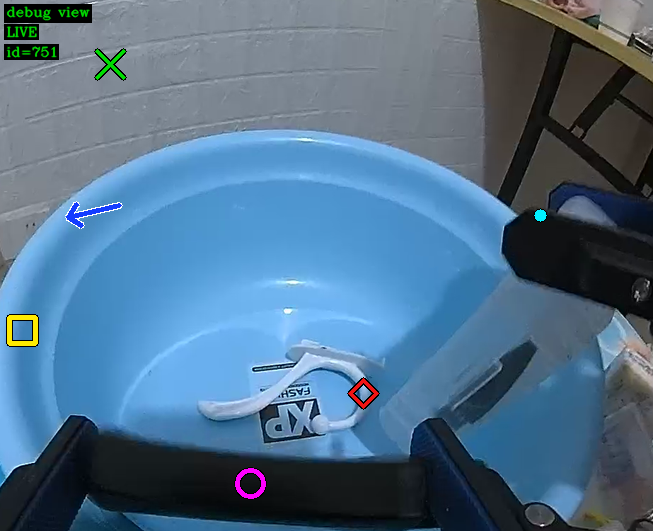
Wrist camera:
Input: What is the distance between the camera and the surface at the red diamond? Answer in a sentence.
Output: The camera is 23.0 centimeters from the surface at the red diamond.
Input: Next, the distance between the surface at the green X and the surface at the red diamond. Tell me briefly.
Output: Estimated: 56.0 centimeters.
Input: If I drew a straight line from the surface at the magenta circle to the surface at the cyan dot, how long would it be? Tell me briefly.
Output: Roughly 9.1 centimeters in a straight line.
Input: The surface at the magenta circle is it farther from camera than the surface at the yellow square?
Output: no
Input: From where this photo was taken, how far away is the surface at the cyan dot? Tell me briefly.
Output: That's 9.8 centimeters.
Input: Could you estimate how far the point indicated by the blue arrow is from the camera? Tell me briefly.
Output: Around 17.8 centimeters.
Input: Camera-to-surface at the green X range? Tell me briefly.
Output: I'd say 51.7 centimeters.
